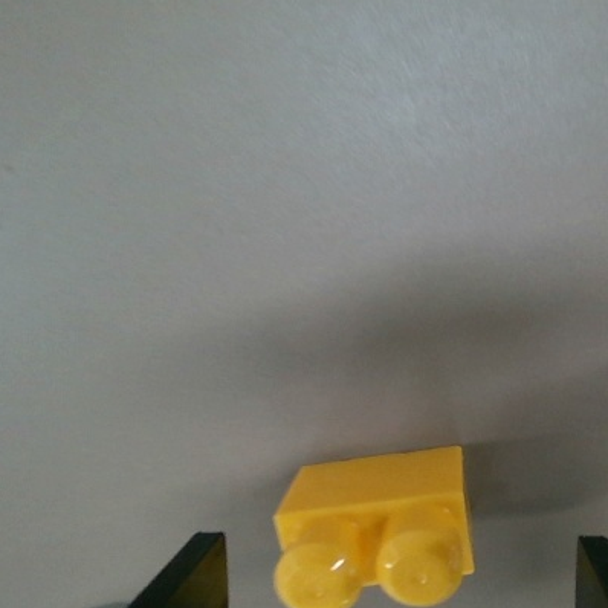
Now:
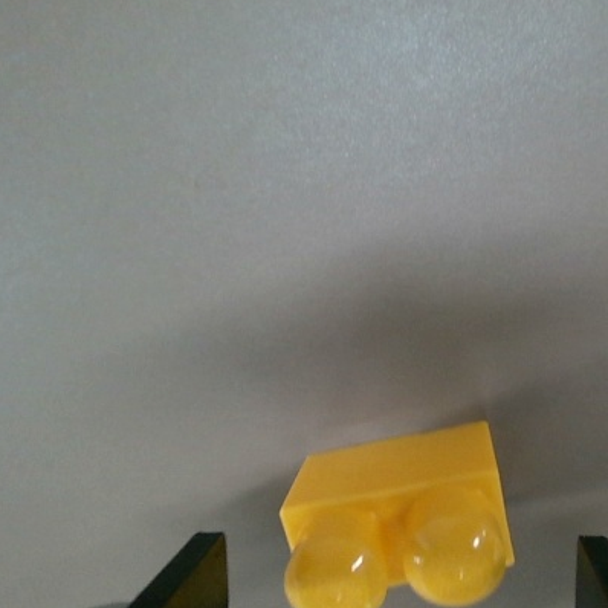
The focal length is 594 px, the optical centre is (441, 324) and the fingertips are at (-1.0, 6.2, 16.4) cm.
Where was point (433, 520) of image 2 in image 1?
[404, 532]
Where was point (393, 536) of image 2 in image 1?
[370, 542]
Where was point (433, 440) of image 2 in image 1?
[411, 460]
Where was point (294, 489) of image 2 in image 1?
[287, 498]
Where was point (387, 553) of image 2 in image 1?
[363, 557]
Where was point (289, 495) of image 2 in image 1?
[283, 503]
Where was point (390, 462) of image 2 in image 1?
[372, 477]
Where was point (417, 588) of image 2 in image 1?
[387, 589]
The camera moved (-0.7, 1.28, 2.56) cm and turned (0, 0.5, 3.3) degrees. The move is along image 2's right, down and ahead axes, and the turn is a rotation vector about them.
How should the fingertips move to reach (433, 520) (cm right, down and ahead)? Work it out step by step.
Match in image 1: (404, 532)
Lens distortion: small
Without the rotation = (404, 532) rotated by (0, -0.5, -3.3) degrees = (411, 534)
Disparity in x = 411 − 433 = -22 px
Pixels from centre = 411 − 441 = -30 px
Depth = (focal length × move right − pixels from centre × move ahead) / disparity = (594 × (-0.7) − (-30) × 2.56) / (-22) = (-415.8 − (-76.8)) / (-22) = -339 / (-22) = 15.4 cm
Right of the camera = (x − centre x) × depth / focal length = (433 − 441) × 15.4 / 594 = -0.2 cm
Down from the camera = (y − centre y) × depth / focal length = (520 − 324) × 15.4 / 594 = 5.1 cm
From the fingertips = (right, down, depth) − fingertips = (-0.2, 5.1, 15.4) − (-1.0, 6.2, 16.4) = (0.8, -1.1, -1.0) cm
Would closing now pinch that exact spot? maybe
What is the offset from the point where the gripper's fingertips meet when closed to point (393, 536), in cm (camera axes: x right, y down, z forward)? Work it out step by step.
Match in image 1: (370, 542)
Lens distortion: small
Without the rotation = (370, 542) rotated by (0, -0.5, -3.3) degrees = (377, 546)
Disparity in x = 377 − 393 = -16 px
Pixels from centre = 377 − 441 = -64 px
Depth = (focal length × move right − pixels from centre × move ahead) / disparity = (594 × (-0.7) − (-64) × 2.56) / (-16) = (-415.8 − (-163.84)) / (-16) = -251.96 / (-16) = 15.7 cm
Right of the camera = (x − centre x) × depth / focal length = (393 − 441) × 15.7 / 594 = -1.3 cm
Down from the camera = (y − centre y) × depth / focal length = (536 − 324) × 15.7 / 594 = 5.6 cm
From the fingertips = (right, down, depth) − fingertips = (-1.3, 5.6, 15.7) − (-1.0, 6.2, 16.4) = (-0.3, -0.6, -0.7) cm
Would closing now pinch that exact spot? yes
